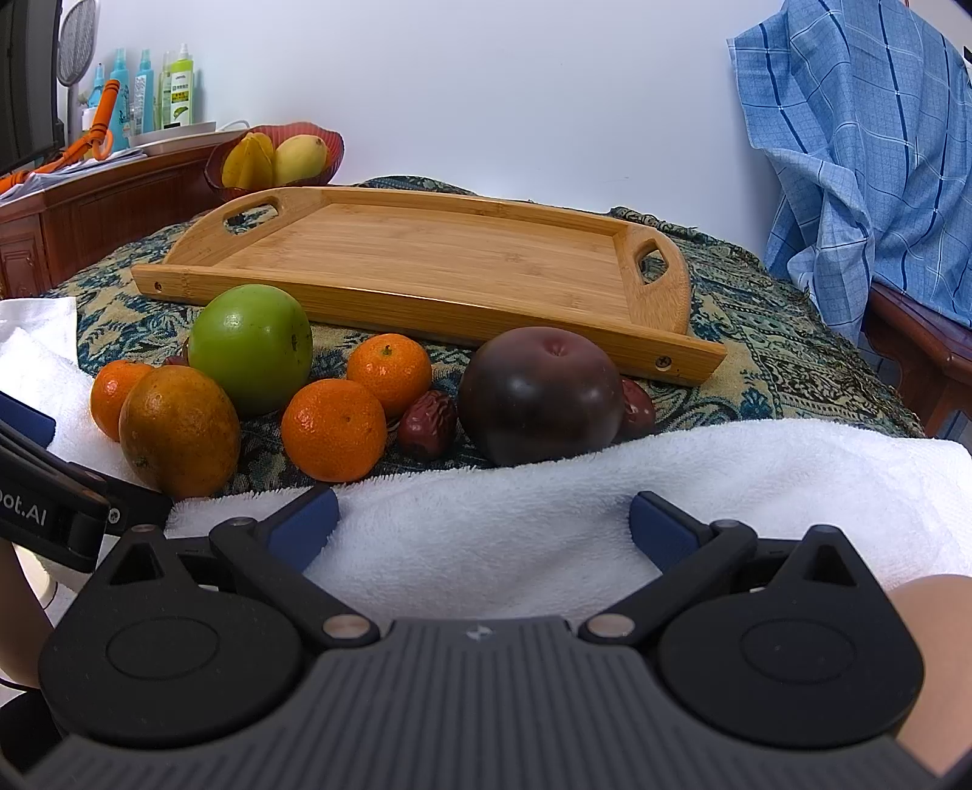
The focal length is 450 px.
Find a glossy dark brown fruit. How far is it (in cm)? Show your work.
Location: (538, 393)
Edge pixels: (458, 405), (621, 381)
Span in the image = sqrt((621 - 458)**2 + (405 - 381)**2) = 165 px
True span ~ 6.3 cm
Depth = focal length * true span / span in the image = 450 * 6.3 / 165 = 17.2 cm
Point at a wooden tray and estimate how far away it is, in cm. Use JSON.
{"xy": [423, 264], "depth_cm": 30.5}
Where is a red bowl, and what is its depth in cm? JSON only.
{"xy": [332, 168], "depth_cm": 59.0}
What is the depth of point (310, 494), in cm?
12.3
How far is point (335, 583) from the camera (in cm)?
11.5
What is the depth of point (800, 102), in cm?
51.2
